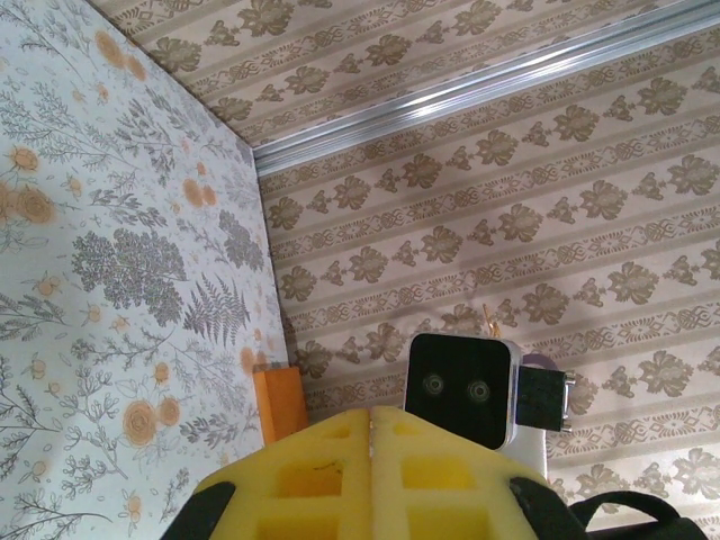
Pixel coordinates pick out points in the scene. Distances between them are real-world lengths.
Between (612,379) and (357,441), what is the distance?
0.718 metres

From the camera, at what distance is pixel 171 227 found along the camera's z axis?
514 mm

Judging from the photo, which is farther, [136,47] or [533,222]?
[533,222]

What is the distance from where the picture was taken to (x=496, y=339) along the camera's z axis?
0.168m

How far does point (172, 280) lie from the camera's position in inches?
19.32

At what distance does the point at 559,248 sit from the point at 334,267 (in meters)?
0.387

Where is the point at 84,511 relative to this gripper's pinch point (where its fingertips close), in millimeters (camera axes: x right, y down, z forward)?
(-208, 143, 226)

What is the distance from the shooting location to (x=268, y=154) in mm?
848

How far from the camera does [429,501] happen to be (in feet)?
0.197

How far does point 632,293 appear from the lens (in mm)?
681

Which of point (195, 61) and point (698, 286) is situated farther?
point (698, 286)

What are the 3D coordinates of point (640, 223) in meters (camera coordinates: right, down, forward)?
(0.443, -0.076, 0.694)

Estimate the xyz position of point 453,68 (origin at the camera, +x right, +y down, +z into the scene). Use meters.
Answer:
(0.154, -0.346, 0.743)

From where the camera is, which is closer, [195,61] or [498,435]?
[498,435]

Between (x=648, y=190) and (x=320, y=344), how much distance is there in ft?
1.983

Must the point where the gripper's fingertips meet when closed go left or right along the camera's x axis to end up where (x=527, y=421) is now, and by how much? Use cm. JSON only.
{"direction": "right", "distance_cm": 6.0}

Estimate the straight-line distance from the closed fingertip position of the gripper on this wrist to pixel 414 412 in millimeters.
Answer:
86

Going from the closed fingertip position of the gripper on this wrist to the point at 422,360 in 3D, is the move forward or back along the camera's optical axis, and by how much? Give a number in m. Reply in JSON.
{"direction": "forward", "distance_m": 0.084}

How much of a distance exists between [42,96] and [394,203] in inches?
21.21

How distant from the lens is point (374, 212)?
80.7 centimetres

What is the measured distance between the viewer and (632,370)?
0.663 meters

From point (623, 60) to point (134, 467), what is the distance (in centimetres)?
90.7

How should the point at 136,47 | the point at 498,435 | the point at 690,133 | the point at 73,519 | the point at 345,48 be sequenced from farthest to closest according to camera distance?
the point at 690,133 > the point at 345,48 > the point at 136,47 > the point at 73,519 > the point at 498,435

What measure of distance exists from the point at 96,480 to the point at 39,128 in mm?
294

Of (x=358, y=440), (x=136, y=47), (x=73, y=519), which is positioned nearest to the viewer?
(x=358, y=440)

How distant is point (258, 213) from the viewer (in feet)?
2.538

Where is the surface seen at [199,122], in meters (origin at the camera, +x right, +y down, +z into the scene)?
(-0.245, -0.222, 0.652)
